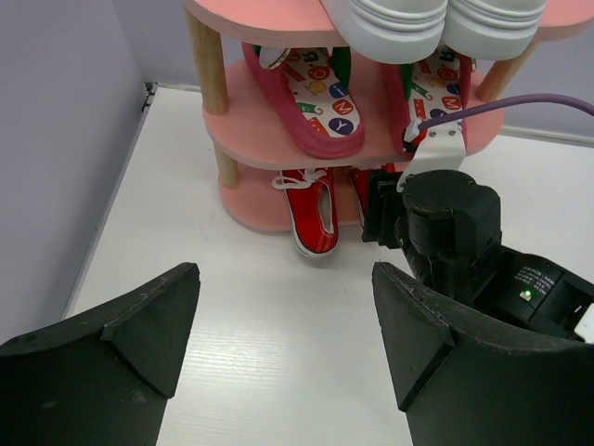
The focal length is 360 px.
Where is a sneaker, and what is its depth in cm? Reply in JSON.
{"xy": [492, 30], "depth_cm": 24.3}
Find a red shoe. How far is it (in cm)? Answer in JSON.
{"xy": [308, 188], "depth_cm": 53.9}
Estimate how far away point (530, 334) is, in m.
0.073
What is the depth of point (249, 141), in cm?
41.9
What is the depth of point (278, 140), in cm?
42.2
